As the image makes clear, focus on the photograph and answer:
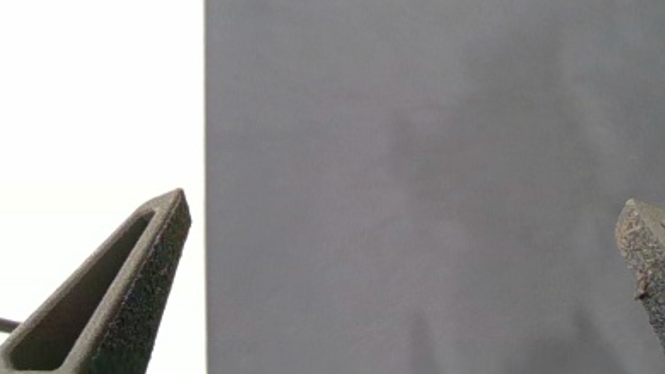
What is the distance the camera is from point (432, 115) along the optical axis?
15.07 inches

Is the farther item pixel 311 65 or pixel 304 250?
pixel 311 65

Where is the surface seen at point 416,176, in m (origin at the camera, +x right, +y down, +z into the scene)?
(0.058, -0.007, 0.377)

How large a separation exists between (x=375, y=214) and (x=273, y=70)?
142 millimetres

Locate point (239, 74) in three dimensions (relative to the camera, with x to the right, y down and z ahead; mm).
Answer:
(-72, -87, 446)

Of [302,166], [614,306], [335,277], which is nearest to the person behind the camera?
[614,306]

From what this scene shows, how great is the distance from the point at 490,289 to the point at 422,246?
52 millimetres

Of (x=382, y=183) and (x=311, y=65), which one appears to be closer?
(x=382, y=183)

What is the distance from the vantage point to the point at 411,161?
381 millimetres

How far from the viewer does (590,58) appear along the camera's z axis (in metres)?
0.353

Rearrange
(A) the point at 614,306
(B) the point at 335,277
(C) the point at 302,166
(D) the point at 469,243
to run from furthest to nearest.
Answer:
(C) the point at 302,166, (B) the point at 335,277, (D) the point at 469,243, (A) the point at 614,306

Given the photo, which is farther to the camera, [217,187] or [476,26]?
[217,187]

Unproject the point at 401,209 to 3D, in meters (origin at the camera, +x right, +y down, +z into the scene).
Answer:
(0.048, 0.015, 0.376)

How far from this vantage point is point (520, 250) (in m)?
0.342

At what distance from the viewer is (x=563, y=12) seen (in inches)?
14.39

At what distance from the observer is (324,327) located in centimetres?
37.7

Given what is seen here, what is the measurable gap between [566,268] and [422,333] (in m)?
0.100

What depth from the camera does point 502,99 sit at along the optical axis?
0.368 m

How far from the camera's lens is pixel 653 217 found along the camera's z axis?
113 mm

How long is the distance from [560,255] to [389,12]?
210mm

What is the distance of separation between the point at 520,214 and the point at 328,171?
137 millimetres

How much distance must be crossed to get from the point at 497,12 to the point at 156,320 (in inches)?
13.58

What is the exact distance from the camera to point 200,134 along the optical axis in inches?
17.59
